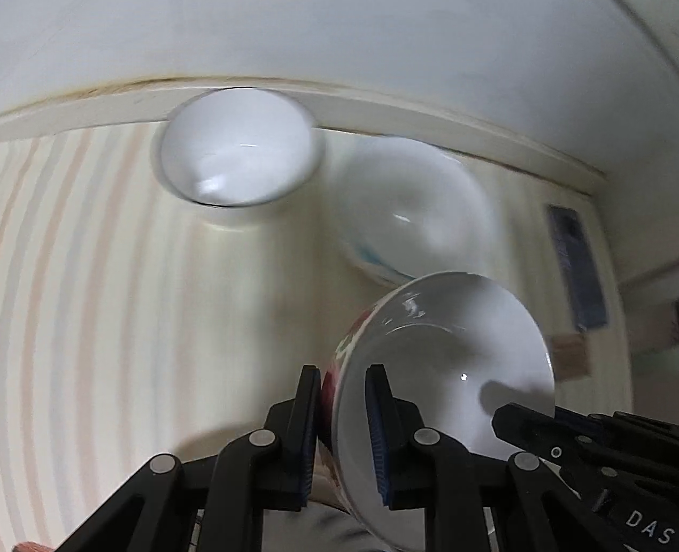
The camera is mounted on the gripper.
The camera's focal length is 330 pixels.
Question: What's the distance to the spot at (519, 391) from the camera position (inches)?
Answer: 5.1 in

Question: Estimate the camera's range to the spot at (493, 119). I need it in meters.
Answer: 0.287 m

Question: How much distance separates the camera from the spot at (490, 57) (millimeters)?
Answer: 216 mm

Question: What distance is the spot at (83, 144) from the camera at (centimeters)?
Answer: 22.2 cm

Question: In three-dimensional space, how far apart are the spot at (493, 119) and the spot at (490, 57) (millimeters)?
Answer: 82 mm

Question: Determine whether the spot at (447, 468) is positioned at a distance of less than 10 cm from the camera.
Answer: yes

